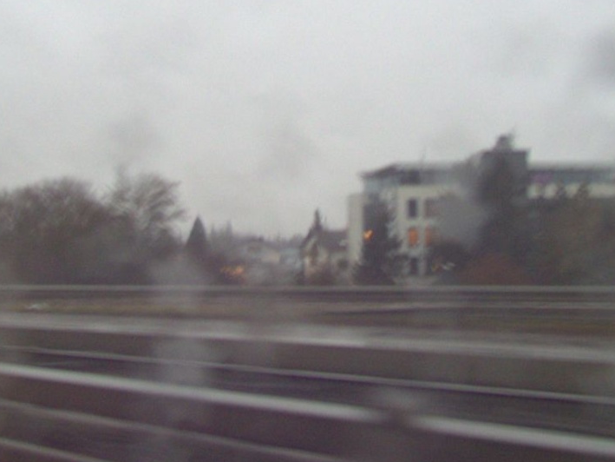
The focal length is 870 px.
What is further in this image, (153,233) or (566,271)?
(566,271)

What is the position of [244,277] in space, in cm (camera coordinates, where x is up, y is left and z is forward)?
(-273, 395, 5232)

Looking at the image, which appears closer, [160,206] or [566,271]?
[160,206]

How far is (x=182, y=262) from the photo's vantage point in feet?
203

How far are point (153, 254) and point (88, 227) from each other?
7.77m

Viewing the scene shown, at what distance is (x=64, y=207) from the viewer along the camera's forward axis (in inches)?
2860

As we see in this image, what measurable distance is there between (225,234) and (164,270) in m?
4.91

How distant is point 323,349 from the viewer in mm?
4370

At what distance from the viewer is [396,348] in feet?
13.4

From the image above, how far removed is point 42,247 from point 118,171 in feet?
46.4

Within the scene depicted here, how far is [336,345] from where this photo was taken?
4.29m

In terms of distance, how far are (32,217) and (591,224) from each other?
50.3m

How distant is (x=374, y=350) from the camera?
4190mm

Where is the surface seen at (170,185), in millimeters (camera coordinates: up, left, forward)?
(3046, 9614, 59268)

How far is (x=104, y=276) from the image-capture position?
2620 inches

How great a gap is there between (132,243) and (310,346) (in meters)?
53.9

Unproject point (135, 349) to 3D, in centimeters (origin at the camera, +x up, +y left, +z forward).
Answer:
(-190, 287, 1409)

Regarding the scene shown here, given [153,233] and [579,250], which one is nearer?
[153,233]

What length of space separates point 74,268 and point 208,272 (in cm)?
2049

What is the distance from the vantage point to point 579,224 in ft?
267

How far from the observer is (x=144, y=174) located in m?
61.0
